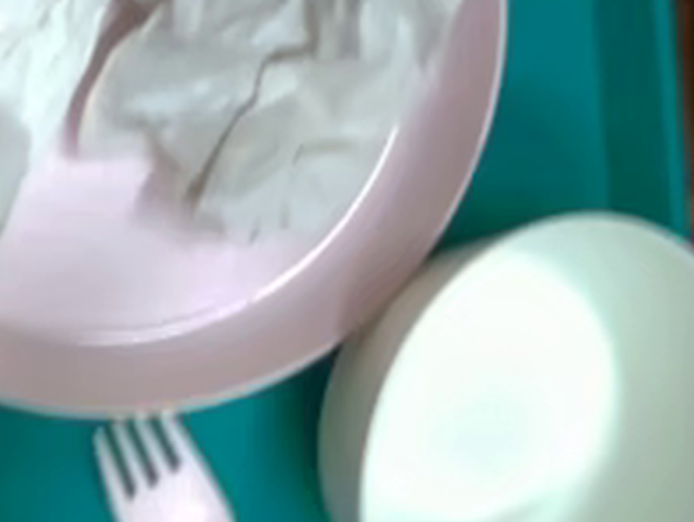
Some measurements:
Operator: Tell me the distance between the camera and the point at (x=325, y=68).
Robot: Around 0.255 metres.
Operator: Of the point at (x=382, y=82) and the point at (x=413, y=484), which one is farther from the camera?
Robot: The point at (x=413, y=484).
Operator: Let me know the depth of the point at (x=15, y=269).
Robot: Around 0.258 metres.
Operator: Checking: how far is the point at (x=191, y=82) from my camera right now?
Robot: Around 0.257 metres.
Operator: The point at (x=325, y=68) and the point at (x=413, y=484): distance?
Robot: Around 0.121 metres.
